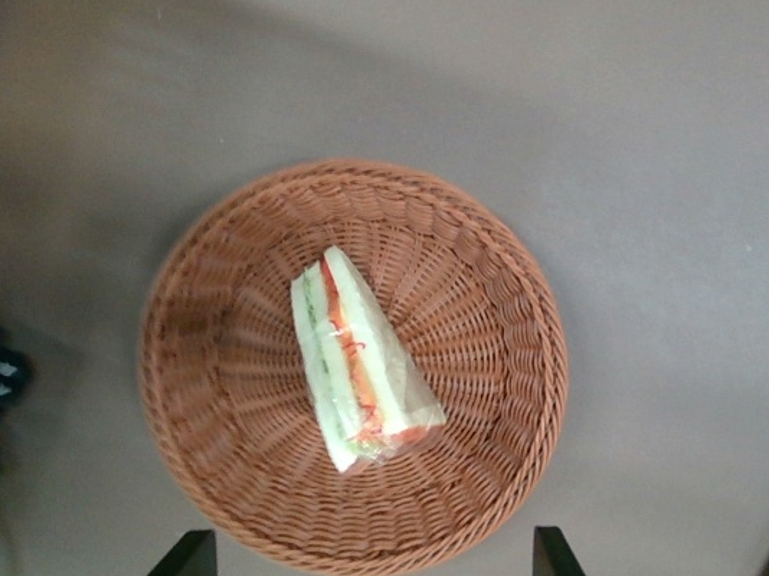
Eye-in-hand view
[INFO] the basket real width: 29.1 centimetres
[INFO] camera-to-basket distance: 41.1 centimetres
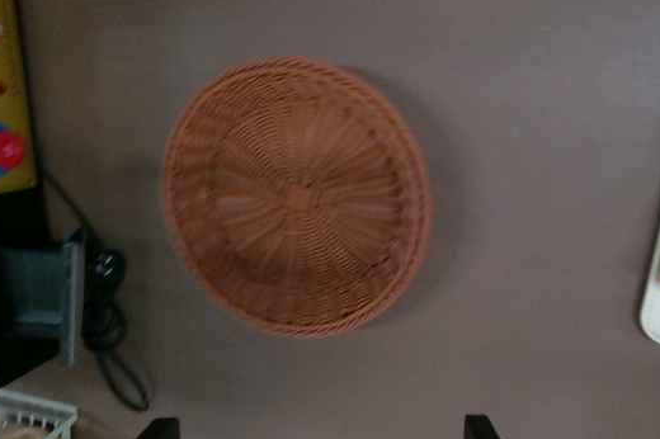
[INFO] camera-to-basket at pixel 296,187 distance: 54.4 centimetres
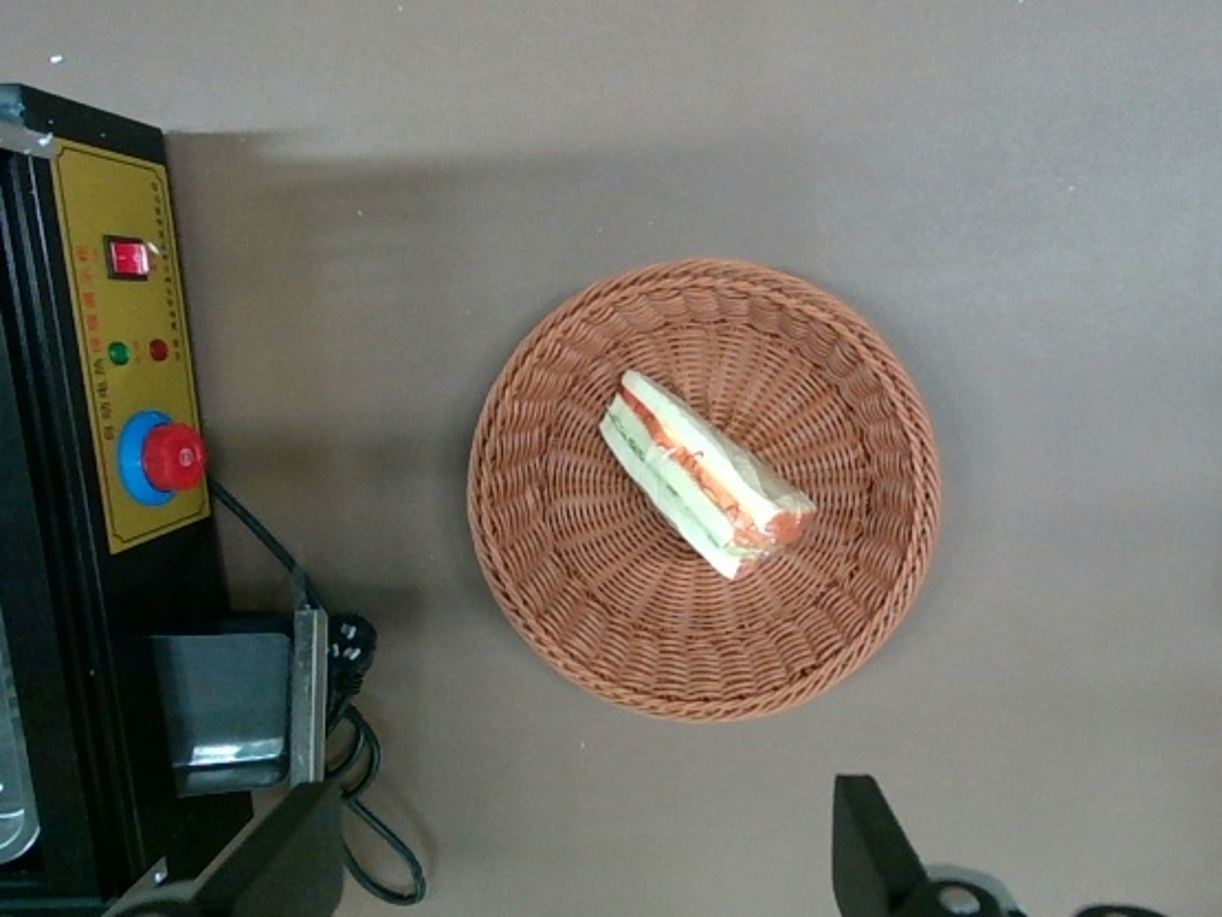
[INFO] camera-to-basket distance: 58.3 centimetres
